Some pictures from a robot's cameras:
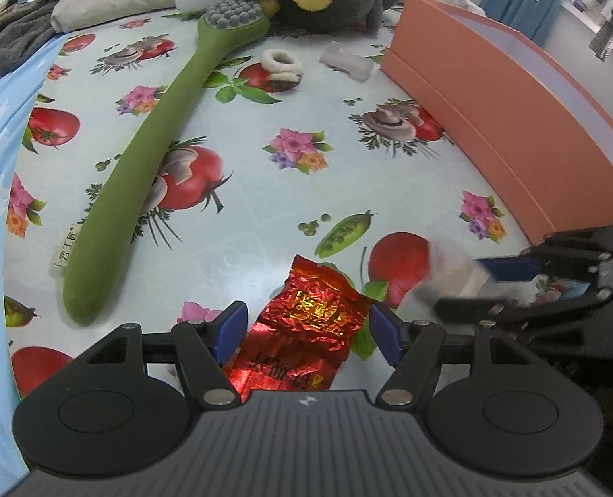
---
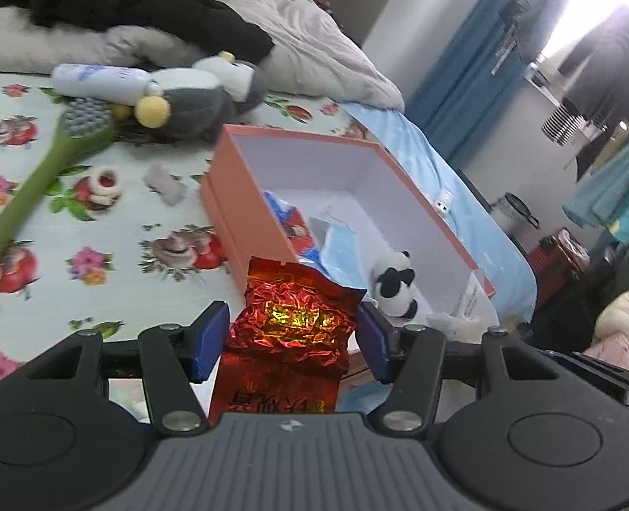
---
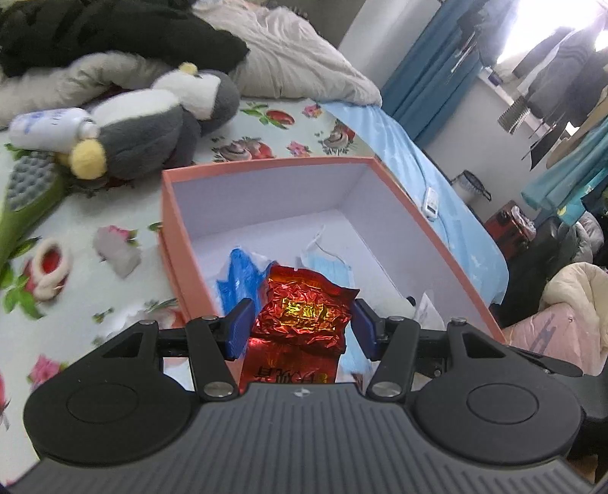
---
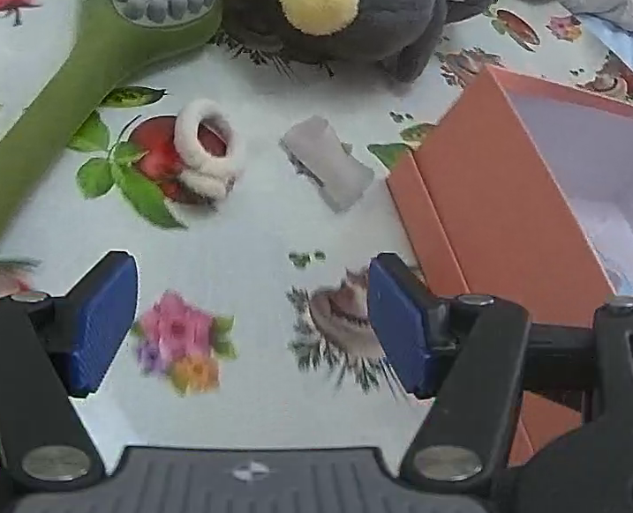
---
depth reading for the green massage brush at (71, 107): 35.3 cm
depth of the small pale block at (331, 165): 44.5 cm
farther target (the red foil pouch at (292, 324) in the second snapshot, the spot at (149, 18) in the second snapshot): the spot at (149, 18) in the second snapshot
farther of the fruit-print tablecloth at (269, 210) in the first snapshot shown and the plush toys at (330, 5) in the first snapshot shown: the plush toys
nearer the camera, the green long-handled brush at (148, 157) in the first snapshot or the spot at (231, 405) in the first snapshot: the spot at (231, 405) in the first snapshot
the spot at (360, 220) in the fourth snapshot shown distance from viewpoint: 45.5 cm
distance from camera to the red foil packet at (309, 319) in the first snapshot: 15.1 cm
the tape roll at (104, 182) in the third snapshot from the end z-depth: 46.0 cm
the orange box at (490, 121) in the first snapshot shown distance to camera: 24.2 cm
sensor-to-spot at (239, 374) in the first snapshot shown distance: 14.0 cm
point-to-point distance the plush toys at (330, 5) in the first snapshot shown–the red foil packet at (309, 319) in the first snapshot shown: 39.6 cm
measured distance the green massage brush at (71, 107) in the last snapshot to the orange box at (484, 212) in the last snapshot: 25.9 cm
